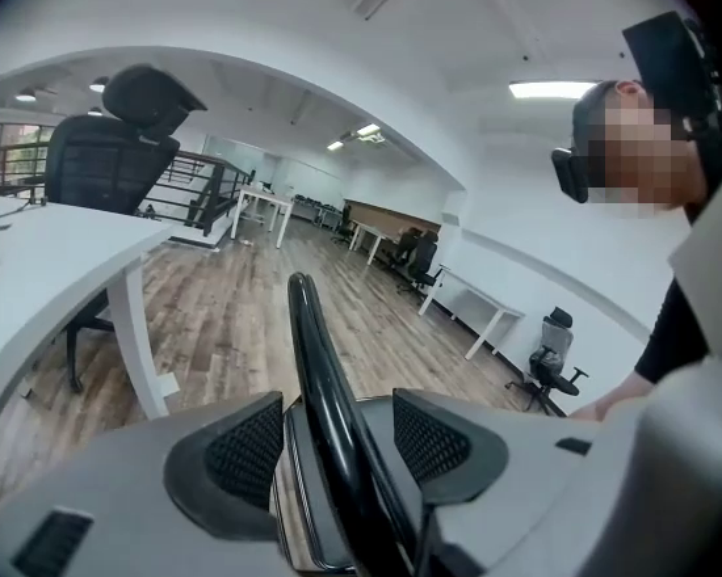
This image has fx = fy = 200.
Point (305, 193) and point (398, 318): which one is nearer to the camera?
Point (398, 318), by the look of it.
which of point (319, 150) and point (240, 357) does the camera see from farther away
Point (319, 150) is more distant.
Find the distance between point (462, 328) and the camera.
I'd estimate 3.04 m.
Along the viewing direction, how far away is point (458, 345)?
Roughly 2.36 m from the viewpoint.
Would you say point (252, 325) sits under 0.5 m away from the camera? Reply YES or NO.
NO
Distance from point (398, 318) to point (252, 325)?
That's roughly 1.67 m.
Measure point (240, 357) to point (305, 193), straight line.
The distance is about 6.27 m.
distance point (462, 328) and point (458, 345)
Just about 0.80 m.
